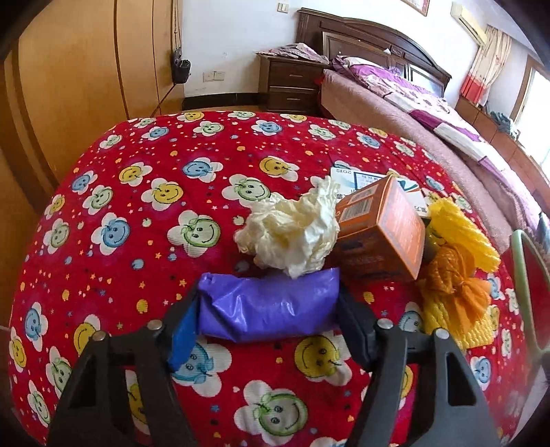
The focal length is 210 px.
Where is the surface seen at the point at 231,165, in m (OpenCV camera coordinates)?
(-0.038, -0.058, 0.192)

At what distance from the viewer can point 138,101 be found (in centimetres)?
55.3

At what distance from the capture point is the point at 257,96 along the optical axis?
1.561 metres

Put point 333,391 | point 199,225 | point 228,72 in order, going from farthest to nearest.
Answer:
point 228,72
point 199,225
point 333,391

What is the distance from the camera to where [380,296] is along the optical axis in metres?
0.125

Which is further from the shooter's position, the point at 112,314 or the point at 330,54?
the point at 330,54

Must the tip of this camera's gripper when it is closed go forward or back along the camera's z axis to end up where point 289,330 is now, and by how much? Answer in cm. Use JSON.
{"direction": "back", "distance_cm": 3.8}

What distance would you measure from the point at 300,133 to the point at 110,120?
1.695 feet

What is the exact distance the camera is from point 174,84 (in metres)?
1.033

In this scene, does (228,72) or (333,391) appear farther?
(228,72)

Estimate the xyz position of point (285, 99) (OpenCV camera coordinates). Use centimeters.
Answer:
(9.3, -94.6, 135.7)

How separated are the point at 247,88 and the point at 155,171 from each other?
68.13 inches

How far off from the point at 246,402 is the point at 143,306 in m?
0.081

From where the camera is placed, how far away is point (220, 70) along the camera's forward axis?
132.6 centimetres

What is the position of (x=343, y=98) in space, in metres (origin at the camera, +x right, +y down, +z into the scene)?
(0.444, -0.800, 1.084)

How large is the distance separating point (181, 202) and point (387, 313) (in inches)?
6.82

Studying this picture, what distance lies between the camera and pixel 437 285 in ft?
0.336

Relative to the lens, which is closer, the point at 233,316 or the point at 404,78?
the point at 233,316

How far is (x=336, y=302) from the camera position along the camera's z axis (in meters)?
0.098

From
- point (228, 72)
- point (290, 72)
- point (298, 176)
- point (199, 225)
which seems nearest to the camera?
point (199, 225)

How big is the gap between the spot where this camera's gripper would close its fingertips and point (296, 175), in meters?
0.106

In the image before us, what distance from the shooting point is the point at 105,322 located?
0.092 meters

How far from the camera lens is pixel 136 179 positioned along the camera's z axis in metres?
0.170

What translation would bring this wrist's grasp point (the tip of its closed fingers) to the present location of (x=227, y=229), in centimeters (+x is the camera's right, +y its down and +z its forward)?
(-3.1, -3.3, 1.6)

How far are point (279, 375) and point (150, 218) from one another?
141 millimetres

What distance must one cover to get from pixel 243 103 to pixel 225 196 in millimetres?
1794

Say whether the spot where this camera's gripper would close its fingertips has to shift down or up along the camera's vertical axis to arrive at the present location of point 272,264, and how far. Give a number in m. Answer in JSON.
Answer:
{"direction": "up", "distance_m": 0.018}
